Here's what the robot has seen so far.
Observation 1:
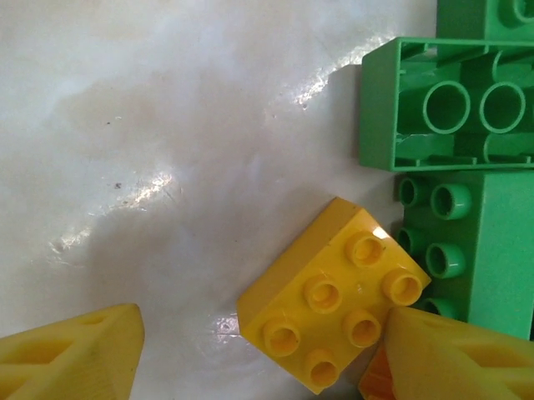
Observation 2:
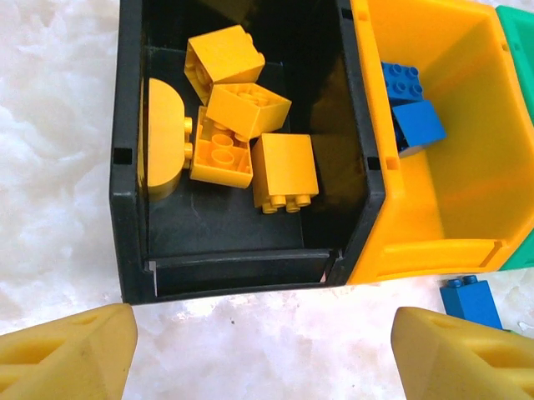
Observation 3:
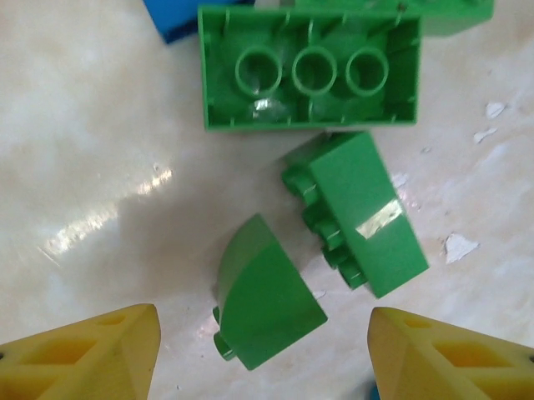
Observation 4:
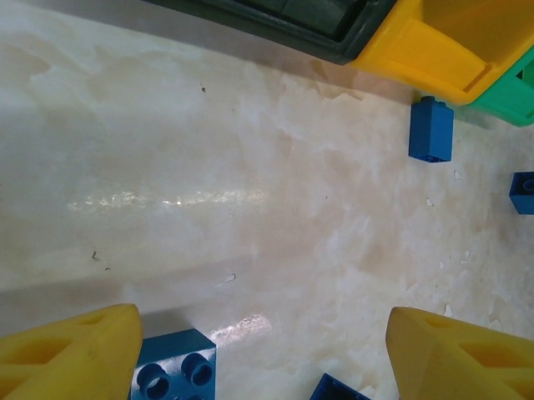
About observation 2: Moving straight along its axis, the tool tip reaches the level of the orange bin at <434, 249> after 4 in.
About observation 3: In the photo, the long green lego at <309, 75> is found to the right of the gripper.
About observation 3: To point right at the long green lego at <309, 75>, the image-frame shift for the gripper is up.
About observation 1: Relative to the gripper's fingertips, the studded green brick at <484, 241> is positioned 2 in right, 1 in up and 0 in back.
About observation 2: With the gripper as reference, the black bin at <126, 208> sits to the left.
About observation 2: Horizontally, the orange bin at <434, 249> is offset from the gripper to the right.
